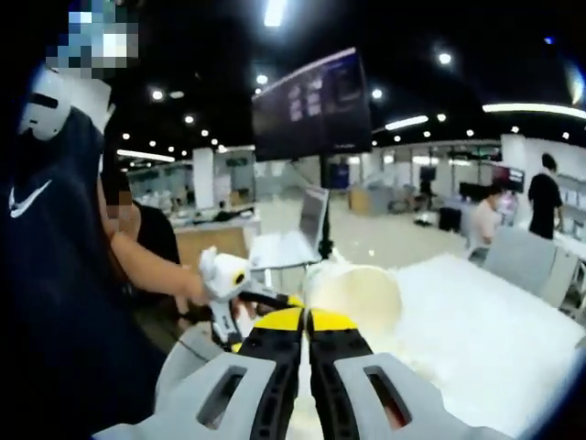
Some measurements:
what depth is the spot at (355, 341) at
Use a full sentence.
The distance between the camera and the spot at (355, 341) comes out to 0.07 m.

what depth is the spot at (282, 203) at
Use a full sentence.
The distance between the camera and the spot at (282, 203) comes out to 5.83 m.

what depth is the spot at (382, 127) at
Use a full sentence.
The distance between the camera and the spot at (382, 127) comes out to 4.29 m.

